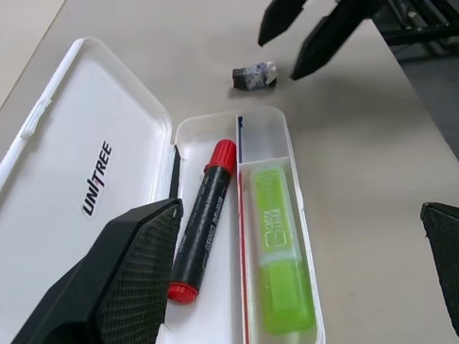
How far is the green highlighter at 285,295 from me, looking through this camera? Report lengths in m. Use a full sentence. From where the picture was taken, the green highlighter at 285,295 is about 0.182 m away.
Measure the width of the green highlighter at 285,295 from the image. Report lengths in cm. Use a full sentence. Width-wise, the green highlighter at 285,295 comes in at 2.2 cm.
